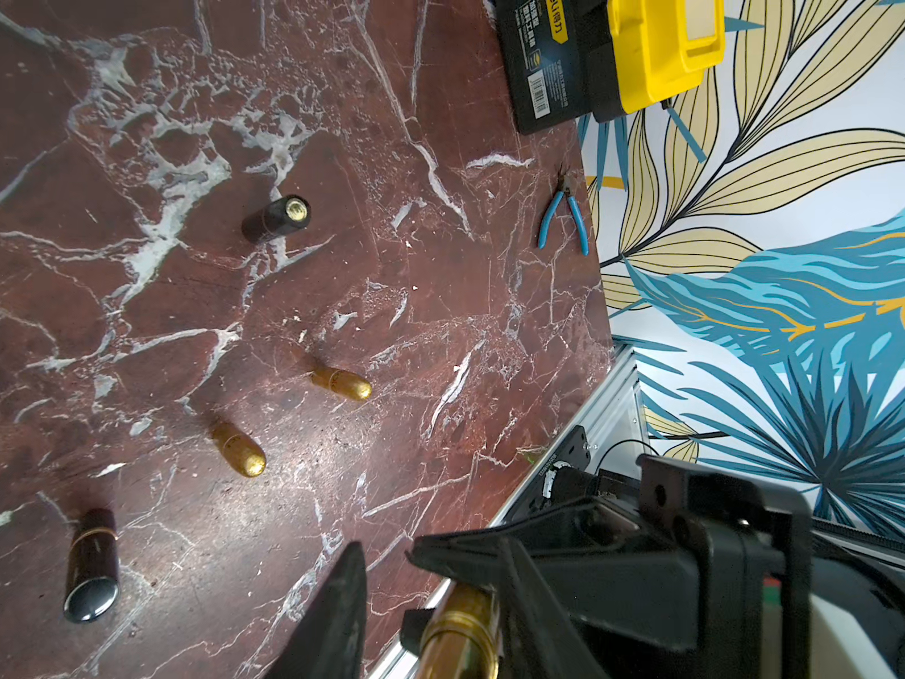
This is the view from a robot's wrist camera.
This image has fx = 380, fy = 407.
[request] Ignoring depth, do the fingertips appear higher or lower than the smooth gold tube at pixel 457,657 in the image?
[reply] The fingertips are higher in the image.
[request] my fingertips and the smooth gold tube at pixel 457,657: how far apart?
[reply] It measures 20 mm.
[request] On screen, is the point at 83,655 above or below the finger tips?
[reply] In the picture, the point at 83,655 is below the finger tips.
